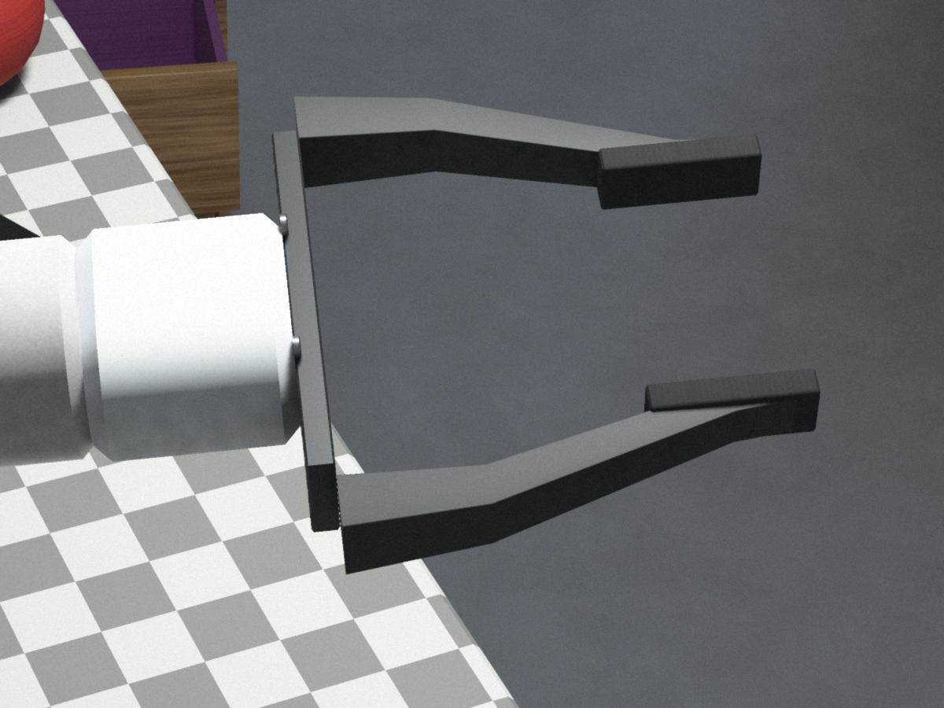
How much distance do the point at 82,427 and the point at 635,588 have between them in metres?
1.53

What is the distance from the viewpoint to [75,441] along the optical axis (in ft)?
2.01

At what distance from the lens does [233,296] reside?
0.61 metres

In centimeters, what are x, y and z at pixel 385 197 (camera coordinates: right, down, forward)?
(-7.4, -13.3, 249.7)

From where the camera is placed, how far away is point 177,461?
32.97 inches

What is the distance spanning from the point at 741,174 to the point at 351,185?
186.7 cm

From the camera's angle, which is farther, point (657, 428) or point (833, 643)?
point (833, 643)

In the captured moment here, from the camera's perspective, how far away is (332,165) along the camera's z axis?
0.66 metres

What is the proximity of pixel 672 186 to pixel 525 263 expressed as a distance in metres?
1.78

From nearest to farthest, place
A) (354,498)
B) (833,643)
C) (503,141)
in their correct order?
(354,498)
(503,141)
(833,643)

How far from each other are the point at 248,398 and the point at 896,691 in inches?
59.11

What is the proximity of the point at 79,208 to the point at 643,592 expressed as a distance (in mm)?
1233

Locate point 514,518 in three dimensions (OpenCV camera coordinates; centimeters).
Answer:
(0.9, 3.4, 59.7)

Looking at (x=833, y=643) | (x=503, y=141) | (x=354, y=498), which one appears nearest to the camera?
(x=354, y=498)

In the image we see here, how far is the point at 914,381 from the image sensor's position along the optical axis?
232.6 centimetres

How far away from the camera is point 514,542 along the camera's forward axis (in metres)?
2.16

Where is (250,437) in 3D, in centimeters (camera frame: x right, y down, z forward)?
(-4.6, 1.8, 61.4)

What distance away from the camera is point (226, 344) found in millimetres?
605

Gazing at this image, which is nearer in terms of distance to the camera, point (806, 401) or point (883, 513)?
point (806, 401)

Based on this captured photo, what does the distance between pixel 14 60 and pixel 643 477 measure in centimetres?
41.6

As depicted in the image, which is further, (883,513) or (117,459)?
(883,513)

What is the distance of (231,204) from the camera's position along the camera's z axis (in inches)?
87.08

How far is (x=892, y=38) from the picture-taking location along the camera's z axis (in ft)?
8.96
